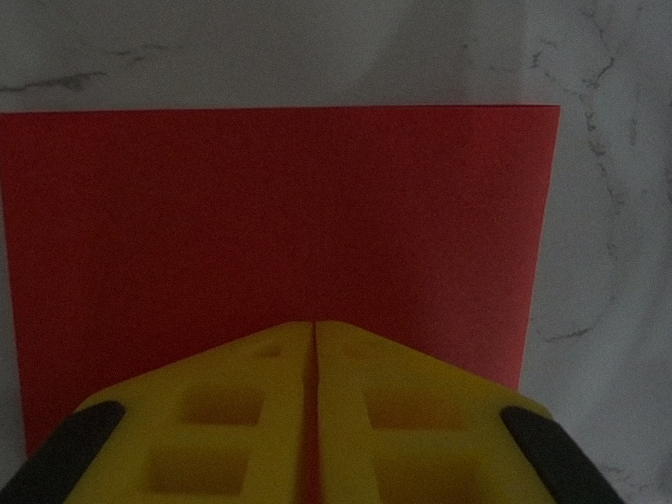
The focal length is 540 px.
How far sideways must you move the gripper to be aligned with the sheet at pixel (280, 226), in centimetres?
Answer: For the sheet at pixel (280, 226): 0.5 cm to the left.
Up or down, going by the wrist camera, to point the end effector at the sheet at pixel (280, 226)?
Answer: I'd say up.
